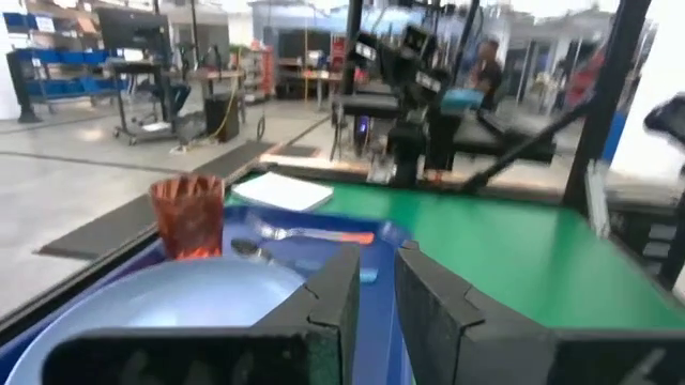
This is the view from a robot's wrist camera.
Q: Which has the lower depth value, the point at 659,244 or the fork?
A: The fork
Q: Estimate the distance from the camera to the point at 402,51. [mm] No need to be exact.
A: 580 mm
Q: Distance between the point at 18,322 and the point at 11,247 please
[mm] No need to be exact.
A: 2494 mm
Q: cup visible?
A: Yes
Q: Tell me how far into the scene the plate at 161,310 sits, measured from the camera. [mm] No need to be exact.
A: 383 mm
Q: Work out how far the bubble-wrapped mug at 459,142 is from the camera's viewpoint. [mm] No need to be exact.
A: Not in view
